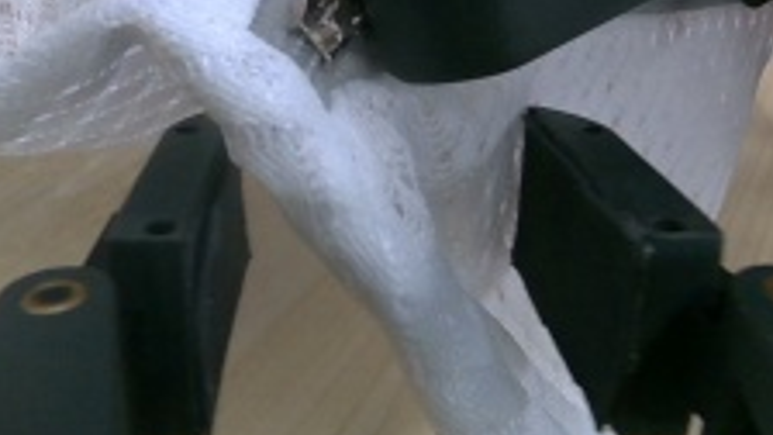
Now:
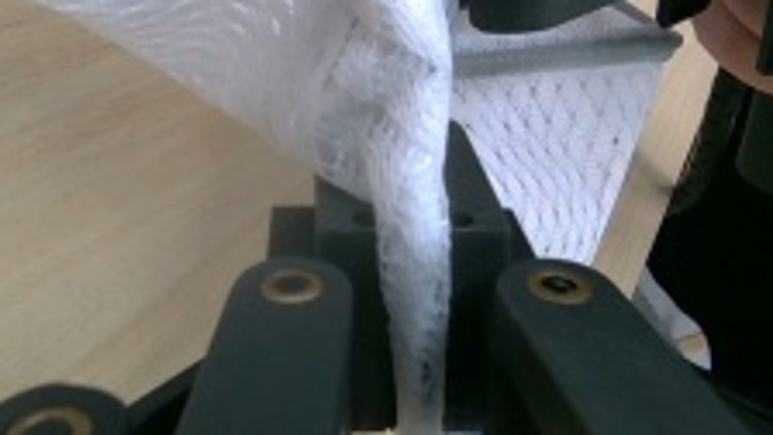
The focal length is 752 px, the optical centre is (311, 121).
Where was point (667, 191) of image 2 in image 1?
out of view
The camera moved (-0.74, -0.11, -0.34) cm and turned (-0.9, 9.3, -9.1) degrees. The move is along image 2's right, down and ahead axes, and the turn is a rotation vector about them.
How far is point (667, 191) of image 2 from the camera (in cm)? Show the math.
Same point in image 1: out of view, so can't triangulate
Depth ≈ 35.0 cm
